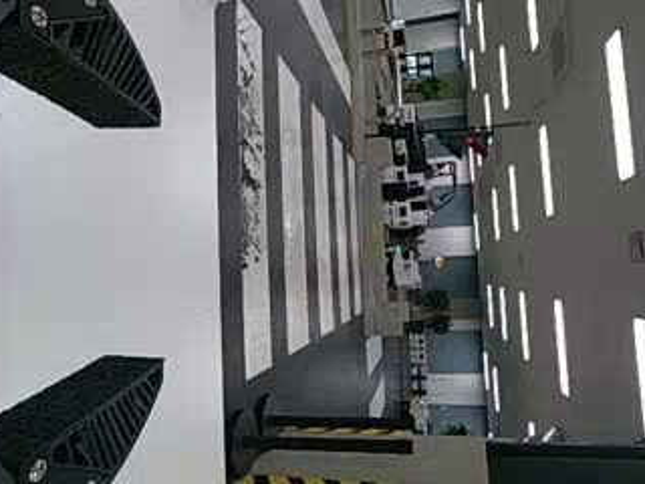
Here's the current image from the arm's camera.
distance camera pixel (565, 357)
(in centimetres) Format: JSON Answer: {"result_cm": 567.2}
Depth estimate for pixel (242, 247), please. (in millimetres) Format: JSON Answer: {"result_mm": 2490}
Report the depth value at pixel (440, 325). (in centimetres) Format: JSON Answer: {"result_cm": 1366.4}
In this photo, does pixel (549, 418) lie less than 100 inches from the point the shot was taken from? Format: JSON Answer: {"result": false}
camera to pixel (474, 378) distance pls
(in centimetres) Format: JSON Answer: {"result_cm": 1328.3}
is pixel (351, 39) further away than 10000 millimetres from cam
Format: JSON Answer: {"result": false}
